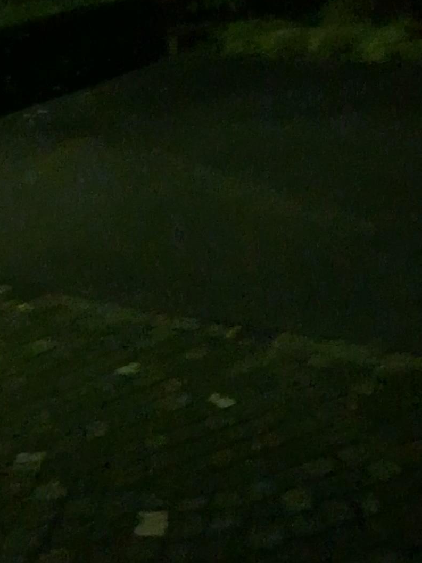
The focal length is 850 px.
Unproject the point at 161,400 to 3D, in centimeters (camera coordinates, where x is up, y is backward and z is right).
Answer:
(-38, -280, -16)

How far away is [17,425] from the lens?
2.73 m

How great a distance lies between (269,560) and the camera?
2.10m

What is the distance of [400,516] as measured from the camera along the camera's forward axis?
219 cm

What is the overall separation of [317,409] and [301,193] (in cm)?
215

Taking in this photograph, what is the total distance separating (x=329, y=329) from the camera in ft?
10.4

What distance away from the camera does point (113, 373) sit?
299 centimetres

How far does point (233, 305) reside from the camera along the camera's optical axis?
11.2 feet

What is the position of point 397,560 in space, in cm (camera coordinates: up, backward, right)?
(-65, -205, 44)

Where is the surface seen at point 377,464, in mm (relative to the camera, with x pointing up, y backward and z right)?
(-505, -2389, 460)

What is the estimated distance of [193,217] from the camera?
4.41 meters

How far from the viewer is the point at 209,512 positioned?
2.27 m

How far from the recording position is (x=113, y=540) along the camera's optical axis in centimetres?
222
